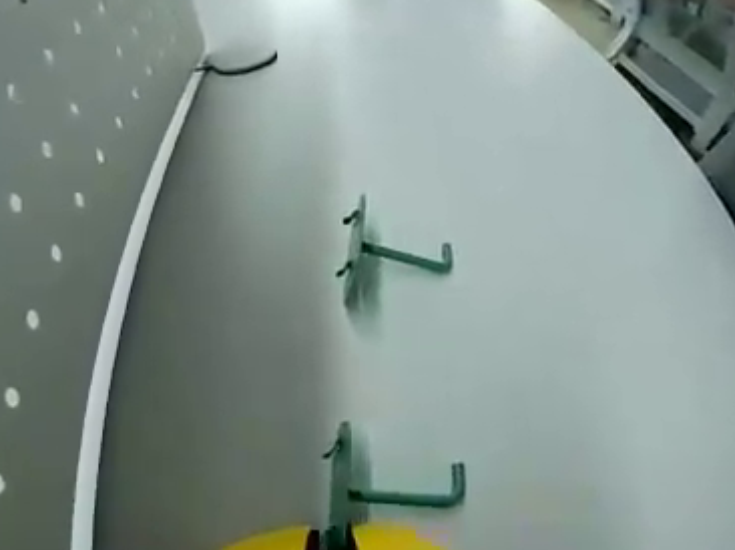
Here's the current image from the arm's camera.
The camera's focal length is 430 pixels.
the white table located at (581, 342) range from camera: 6.0 in
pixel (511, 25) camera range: 13.8 in
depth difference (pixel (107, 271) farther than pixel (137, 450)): 1.0 in
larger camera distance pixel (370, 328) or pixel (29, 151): pixel (370, 328)
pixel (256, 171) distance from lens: 8.2 in
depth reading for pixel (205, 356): 5.8 in
